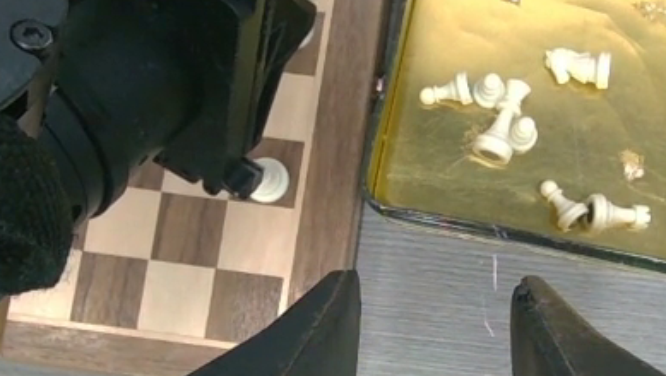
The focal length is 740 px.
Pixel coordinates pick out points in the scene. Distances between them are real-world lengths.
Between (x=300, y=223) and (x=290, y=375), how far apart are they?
24.3 centimetres

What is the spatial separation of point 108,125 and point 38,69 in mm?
70

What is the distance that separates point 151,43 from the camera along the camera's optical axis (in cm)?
19.2

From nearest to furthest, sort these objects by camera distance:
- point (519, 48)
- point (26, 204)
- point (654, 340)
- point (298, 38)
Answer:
point (26, 204) < point (298, 38) < point (654, 340) < point (519, 48)

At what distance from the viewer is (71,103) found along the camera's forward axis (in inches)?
6.87

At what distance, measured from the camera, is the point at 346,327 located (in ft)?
0.424

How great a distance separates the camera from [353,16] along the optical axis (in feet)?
1.132

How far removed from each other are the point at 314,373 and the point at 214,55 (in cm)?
12.0

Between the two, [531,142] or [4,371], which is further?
[4,371]

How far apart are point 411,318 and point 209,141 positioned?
162 millimetres

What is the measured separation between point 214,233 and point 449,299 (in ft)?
0.366

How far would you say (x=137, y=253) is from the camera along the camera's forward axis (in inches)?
13.45

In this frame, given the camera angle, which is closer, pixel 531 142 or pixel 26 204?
pixel 26 204

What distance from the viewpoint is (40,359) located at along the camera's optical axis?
340mm

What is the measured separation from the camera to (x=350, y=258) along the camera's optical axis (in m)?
0.336

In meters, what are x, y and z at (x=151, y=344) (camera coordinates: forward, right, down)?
(0.335, -0.077, 0.068)

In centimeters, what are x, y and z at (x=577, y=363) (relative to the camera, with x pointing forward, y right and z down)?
(9.1, 3.1, 2.2)

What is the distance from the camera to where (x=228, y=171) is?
0.236 meters

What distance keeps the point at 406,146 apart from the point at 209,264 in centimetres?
10.5

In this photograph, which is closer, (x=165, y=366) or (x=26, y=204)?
(x=26, y=204)

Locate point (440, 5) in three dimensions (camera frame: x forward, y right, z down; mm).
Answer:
(361, 53, -89)

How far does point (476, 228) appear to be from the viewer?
30.0 cm

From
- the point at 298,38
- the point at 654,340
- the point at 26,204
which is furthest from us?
the point at 654,340
